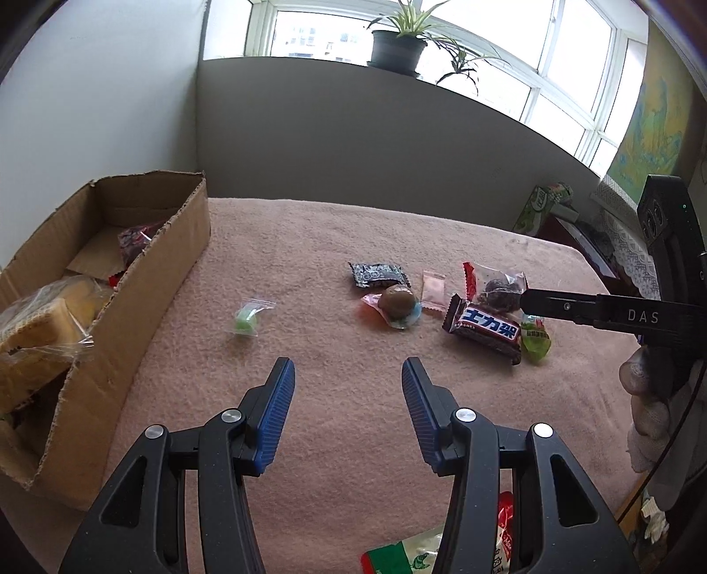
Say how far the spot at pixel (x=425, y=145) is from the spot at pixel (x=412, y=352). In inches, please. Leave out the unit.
26.8
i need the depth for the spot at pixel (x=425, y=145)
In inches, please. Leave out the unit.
26.1
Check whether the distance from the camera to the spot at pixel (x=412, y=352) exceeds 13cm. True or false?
True.
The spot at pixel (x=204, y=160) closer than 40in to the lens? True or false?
True.
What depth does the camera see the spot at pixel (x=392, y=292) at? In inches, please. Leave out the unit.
8.0
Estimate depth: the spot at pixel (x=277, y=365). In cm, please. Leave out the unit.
10.8
